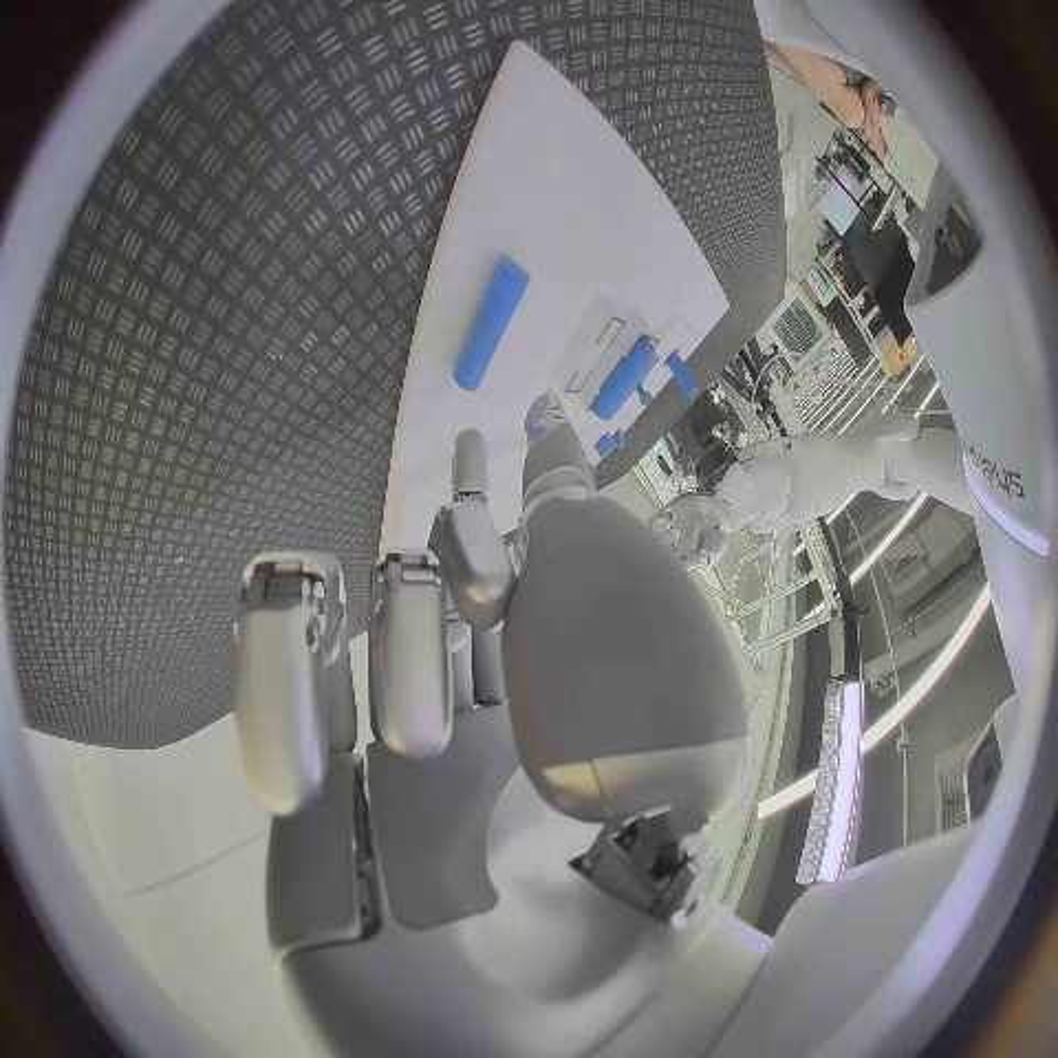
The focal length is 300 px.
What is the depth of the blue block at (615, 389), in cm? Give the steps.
Real span ≈ 6.6 cm
Opposite edges: (595, 415), (653, 342)
Span in the image = √((653 - 595)² + (415 - 342)²) = 93 px
Distance from the camera = focal length · real span / span in the image = 300 · 6.6 / 93 = 21.3 cm
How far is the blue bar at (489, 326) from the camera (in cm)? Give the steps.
Real span ≈ 5.0 cm
Opposite edges: (464, 389), (515, 262)
Span in the image = √((515 - 464)² + (389 - 262)²) = 137 px
Distance from the camera = focal length · real span / span in the image = 300 · 5.0 / 137 = 10.9 cm
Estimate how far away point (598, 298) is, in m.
0.155
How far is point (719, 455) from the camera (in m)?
1.517
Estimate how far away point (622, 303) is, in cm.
17.0
